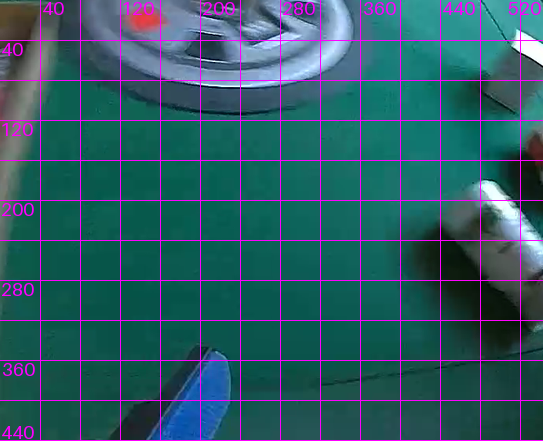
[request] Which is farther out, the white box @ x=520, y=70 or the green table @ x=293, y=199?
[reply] The white box
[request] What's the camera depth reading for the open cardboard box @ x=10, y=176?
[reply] 199 mm
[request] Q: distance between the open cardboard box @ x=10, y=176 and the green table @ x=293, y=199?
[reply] 139 mm
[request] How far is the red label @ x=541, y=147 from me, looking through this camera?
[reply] 277 mm
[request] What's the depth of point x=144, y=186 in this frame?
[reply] 225 mm
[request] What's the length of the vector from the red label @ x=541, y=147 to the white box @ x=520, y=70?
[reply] 66 mm
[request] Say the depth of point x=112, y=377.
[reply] 175 mm
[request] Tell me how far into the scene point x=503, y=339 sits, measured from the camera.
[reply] 216 mm
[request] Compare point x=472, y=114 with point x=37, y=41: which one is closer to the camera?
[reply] Point x=37, y=41
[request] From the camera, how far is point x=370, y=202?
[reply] 247 mm
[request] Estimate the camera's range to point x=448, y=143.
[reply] 288 mm
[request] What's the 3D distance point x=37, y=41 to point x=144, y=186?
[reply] 93 mm
